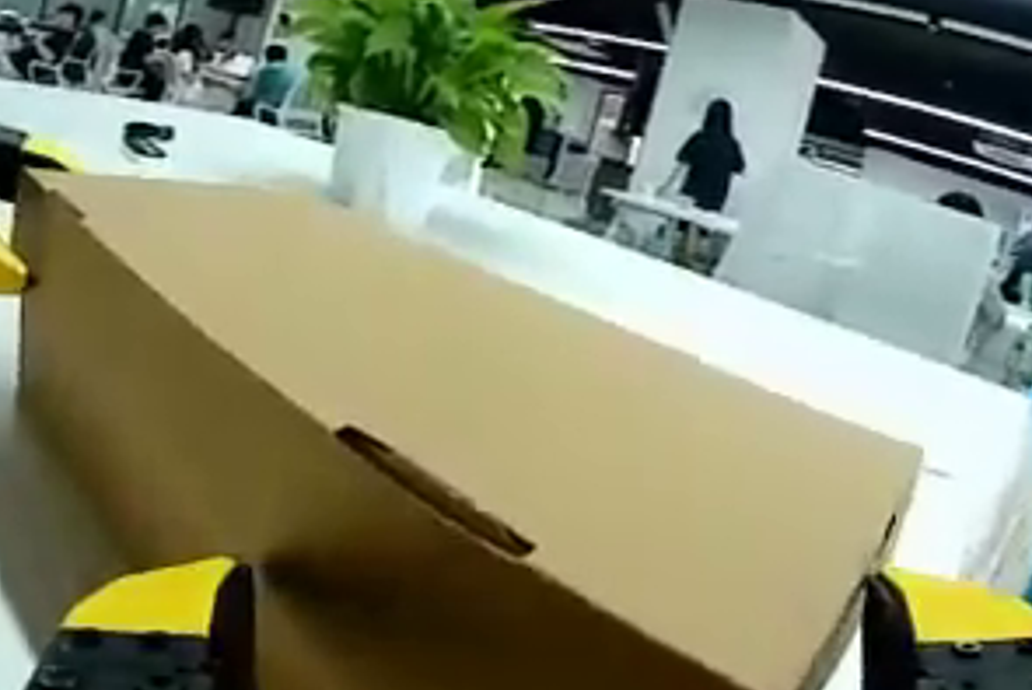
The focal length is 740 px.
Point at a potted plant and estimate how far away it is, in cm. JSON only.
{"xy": [425, 71], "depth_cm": 83.9}
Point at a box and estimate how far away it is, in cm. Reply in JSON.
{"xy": [564, 562], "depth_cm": 9.3}
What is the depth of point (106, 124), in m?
1.044
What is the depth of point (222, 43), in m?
5.297
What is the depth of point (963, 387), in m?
0.875
